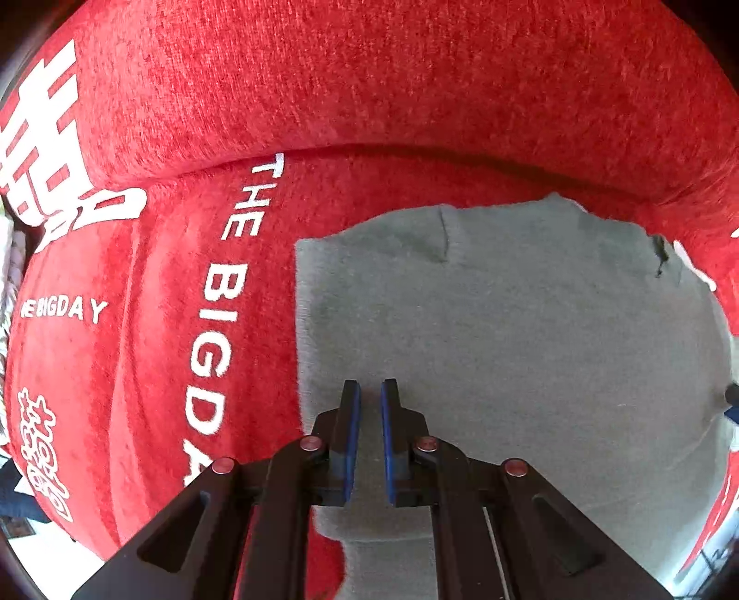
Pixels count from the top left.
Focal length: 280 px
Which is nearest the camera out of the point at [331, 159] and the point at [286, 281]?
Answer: The point at [286, 281].
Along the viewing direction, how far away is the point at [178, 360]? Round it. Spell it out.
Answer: Nineteen centimetres.
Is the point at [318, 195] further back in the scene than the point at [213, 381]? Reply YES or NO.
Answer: YES.
